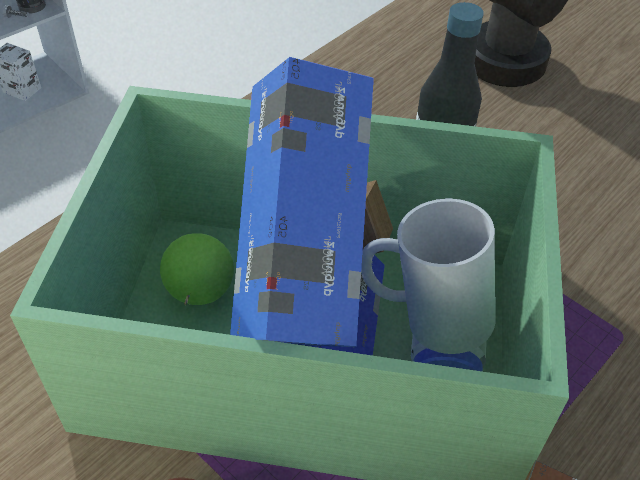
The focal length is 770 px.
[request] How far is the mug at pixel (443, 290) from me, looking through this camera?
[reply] It's 0.581 m away.
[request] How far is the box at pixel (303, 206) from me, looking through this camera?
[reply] It's 0.528 m away.
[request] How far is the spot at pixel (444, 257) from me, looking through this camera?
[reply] It's 0.656 m away.
